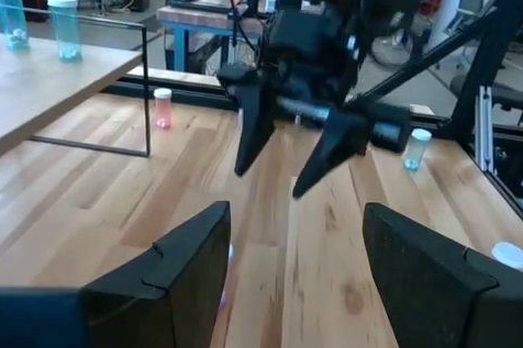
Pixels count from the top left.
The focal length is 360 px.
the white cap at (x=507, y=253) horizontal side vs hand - Right.
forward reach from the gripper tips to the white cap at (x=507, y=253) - 17.7 centimeters.
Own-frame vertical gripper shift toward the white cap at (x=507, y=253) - Down.
